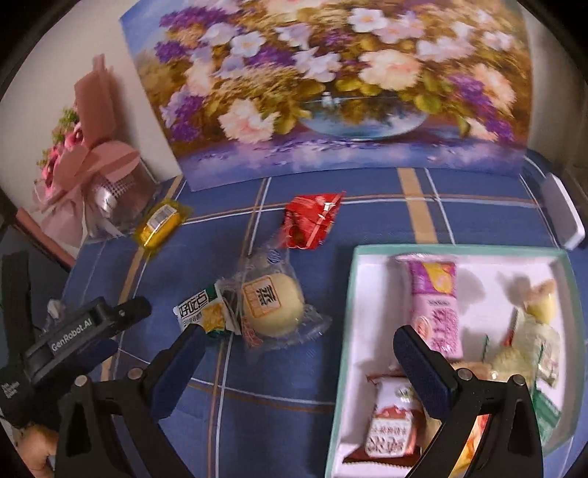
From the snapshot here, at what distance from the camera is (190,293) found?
0.258 meters

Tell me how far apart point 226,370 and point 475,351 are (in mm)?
241

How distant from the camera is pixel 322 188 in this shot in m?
0.293

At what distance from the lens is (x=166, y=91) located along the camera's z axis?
224 millimetres

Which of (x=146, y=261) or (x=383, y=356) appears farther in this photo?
(x=146, y=261)

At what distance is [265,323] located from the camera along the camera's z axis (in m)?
0.174

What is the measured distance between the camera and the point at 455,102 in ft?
0.600

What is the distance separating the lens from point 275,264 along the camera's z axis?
0.192m

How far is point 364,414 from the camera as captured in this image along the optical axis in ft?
0.487

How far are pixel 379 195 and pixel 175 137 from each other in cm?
32.4

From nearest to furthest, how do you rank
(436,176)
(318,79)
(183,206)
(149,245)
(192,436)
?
(192,436) < (318,79) < (436,176) < (149,245) < (183,206)

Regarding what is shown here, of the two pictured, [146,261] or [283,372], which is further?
[146,261]

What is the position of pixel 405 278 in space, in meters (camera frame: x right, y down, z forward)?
(0.092, 0.017, 0.176)

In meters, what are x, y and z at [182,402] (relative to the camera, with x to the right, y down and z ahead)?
(-0.127, 0.157, 0.187)

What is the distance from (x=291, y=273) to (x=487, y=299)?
0.656 ft

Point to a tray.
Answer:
(346,294)

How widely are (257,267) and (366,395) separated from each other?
0.144m

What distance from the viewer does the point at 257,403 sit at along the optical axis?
176mm
